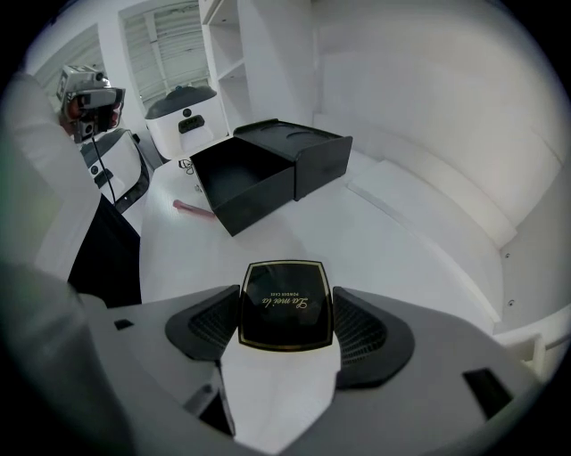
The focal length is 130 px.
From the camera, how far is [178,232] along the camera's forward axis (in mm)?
197

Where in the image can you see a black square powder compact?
(285,303)

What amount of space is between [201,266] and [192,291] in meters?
0.034

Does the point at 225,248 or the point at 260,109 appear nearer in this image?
the point at 225,248

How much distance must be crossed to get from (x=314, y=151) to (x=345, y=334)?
207 millimetres

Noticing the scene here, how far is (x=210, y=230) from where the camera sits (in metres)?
0.195

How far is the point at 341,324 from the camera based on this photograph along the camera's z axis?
0.262ft

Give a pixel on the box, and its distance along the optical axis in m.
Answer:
[258,174], 0.265 m

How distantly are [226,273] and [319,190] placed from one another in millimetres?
200

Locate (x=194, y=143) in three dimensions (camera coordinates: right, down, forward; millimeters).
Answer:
(-589, -523, 700)

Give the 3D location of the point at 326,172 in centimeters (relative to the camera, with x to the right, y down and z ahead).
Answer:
(7.1, -9.1, 22.3)

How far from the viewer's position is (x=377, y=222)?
18.2 centimetres

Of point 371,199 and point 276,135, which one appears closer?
point 371,199

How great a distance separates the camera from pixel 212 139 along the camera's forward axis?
0.763 m

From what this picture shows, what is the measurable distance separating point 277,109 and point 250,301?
450 mm

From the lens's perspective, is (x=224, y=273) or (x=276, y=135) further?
(x=276, y=135)

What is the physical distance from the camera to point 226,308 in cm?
8.0

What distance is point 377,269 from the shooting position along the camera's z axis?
142 millimetres

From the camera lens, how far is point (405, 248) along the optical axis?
0.497 feet
